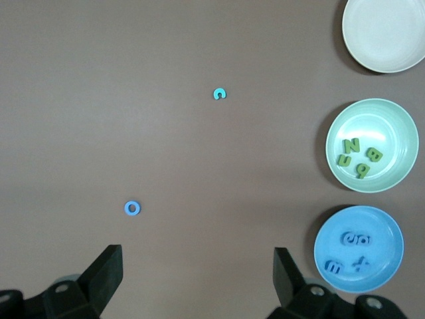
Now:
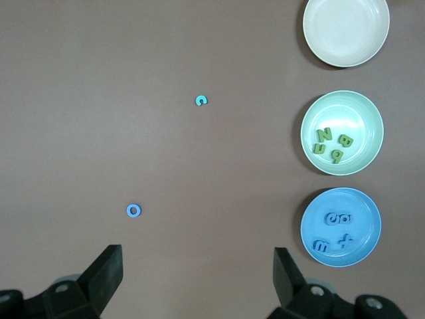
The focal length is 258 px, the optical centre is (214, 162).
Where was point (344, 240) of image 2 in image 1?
[359, 263]
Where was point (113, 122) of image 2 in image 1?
[120, 108]
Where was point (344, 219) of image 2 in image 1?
[363, 241]
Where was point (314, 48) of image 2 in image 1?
[351, 49]
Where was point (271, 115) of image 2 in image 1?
[295, 118]
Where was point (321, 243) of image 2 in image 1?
[334, 264]
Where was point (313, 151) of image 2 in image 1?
[337, 163]
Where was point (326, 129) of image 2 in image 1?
[354, 139]
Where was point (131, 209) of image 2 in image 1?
[130, 206]
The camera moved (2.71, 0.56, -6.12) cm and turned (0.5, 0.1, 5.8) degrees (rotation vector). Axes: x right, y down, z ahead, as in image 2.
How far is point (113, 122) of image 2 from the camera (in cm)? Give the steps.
In image 1: (120, 108)
Lens distortion: small
Corrected for the turn = (120, 108) rotated by (-0.5, -0.1, -5.8) degrees = (115, 120)
Shift in x = 115 − 113 = 2 px, too small to triangulate
Depth by eye ≈ 61.1 cm
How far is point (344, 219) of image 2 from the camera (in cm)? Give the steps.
In image 1: (363, 241)
Lens distortion: small
Corrected for the turn = (363, 241) rotated by (-0.5, -0.1, -5.8) degrees = (370, 228)
Shift in x = 370 − 344 = 26 px
Pixels from centre = 370 − 214 = 156 px
Depth = (focal length × move right − pixels from centre × move ahead) ÷ shift = (258 × 2.71 − 156 × (-6.12)) ÷ 26 = (699.18 − (-954.72)) ÷ 26 = 1653.9 ÷ 26 = 63.6 cm
